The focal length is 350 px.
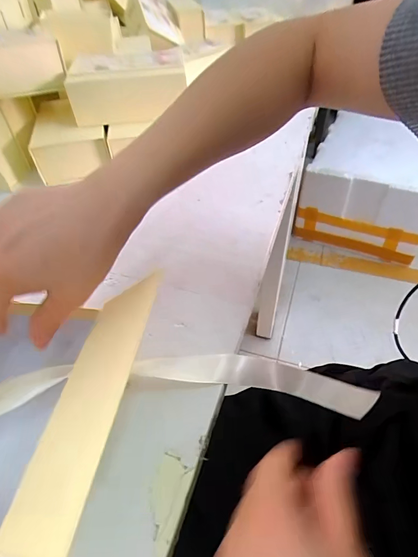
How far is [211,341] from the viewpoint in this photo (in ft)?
1.041

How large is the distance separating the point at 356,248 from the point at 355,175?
326mm

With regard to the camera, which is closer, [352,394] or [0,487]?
[0,487]

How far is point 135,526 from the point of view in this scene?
226 millimetres

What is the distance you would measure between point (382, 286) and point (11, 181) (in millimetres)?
1242

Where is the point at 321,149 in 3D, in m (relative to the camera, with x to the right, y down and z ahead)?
(0.421, -0.482, 1.297)

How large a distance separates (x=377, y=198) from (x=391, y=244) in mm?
209

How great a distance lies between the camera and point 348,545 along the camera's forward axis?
0.550ft

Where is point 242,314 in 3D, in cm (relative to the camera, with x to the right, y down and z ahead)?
(3.3, 3.5, 34.0)

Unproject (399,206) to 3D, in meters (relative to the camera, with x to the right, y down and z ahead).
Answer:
(0.663, -0.250, 1.210)

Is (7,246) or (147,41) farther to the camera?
(147,41)

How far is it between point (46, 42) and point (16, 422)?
48.8cm

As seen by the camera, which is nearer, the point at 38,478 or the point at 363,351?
the point at 38,478

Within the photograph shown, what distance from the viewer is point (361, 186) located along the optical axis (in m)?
1.212

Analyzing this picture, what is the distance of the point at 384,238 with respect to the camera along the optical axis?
52.05 inches

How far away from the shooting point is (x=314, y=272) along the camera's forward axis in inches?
54.46

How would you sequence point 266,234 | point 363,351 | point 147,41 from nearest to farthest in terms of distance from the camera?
point 266,234 < point 147,41 < point 363,351

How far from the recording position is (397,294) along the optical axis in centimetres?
125.8

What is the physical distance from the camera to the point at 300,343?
1.199m

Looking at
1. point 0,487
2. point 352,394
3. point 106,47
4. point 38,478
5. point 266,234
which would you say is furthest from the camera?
point 106,47

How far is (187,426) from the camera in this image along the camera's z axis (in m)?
0.266

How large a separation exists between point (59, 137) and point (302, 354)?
3.253 feet

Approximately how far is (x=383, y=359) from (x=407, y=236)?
45.8cm
